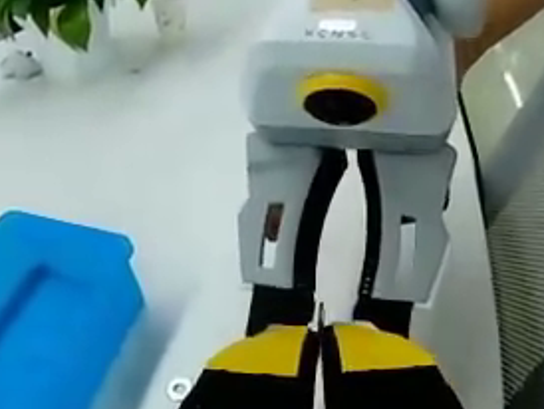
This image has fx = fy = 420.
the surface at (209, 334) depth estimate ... 0.251 m
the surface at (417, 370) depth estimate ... 0.085 m
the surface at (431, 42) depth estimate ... 0.106 m
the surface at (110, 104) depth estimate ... 0.536 m
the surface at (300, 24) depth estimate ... 0.108 m
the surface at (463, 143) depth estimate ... 0.394 m
